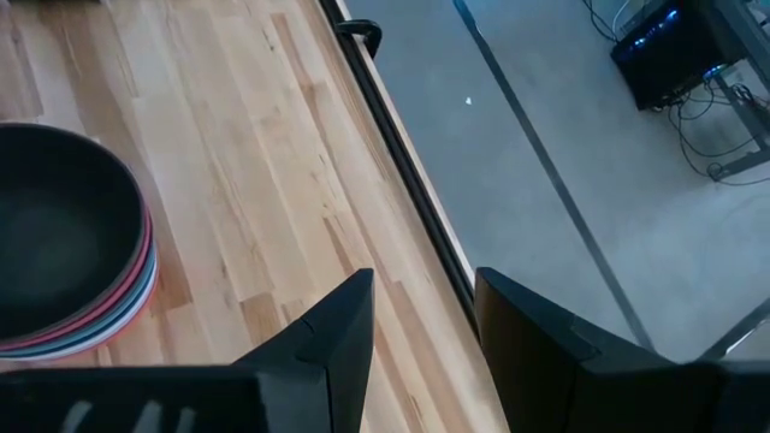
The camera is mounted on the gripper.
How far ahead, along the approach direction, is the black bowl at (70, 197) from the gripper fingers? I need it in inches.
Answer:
8.7
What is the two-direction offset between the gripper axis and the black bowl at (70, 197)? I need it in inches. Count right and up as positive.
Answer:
(-11.3, -1.8)
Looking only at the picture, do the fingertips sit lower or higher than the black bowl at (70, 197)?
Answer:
lower
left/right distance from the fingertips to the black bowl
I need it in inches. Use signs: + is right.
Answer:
-11.3
